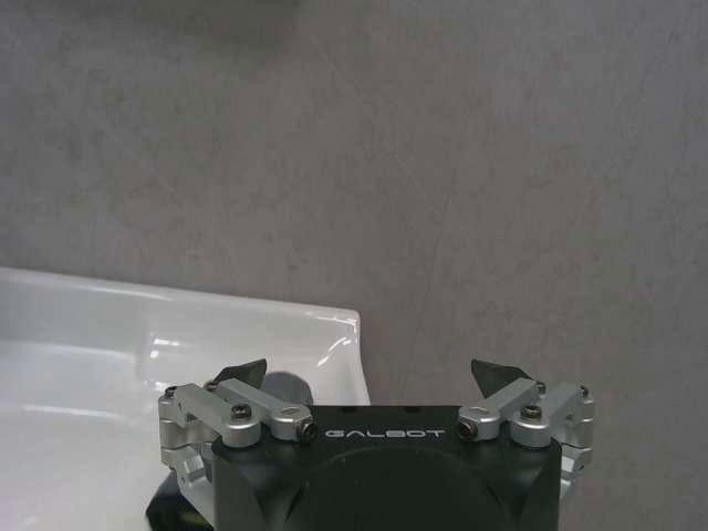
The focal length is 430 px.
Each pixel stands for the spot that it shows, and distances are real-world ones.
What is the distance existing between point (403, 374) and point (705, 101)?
46.9 cm

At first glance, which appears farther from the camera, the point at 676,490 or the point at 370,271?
the point at 676,490

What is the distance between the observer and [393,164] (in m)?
0.464

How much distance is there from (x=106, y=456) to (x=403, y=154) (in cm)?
40.2

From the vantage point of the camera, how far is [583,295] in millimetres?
539

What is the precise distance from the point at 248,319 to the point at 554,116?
40.2cm

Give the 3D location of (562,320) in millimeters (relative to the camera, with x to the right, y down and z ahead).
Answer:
(272, 65, 547)

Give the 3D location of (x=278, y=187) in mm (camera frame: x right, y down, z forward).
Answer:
(-75, -87, 458)

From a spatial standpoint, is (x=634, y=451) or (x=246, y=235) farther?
(x=634, y=451)

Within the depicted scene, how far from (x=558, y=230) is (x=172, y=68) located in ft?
1.493

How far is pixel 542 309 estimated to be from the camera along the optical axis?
0.539 metres

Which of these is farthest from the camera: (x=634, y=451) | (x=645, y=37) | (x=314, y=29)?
(x=634, y=451)

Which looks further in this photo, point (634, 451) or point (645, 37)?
point (634, 451)

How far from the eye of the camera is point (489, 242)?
505mm

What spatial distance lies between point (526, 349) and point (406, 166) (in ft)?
0.936

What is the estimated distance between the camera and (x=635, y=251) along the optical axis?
1.734 ft

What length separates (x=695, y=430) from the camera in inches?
24.57

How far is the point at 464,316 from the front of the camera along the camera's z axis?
53.0cm

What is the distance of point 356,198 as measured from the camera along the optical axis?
47.1 cm

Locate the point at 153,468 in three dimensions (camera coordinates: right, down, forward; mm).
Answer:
(-164, 167, 357)

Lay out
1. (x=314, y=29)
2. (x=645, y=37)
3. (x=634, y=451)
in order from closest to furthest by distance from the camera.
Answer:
(x=314, y=29) < (x=645, y=37) < (x=634, y=451)

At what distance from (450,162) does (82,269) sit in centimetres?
41.5

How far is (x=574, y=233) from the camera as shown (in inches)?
20.20
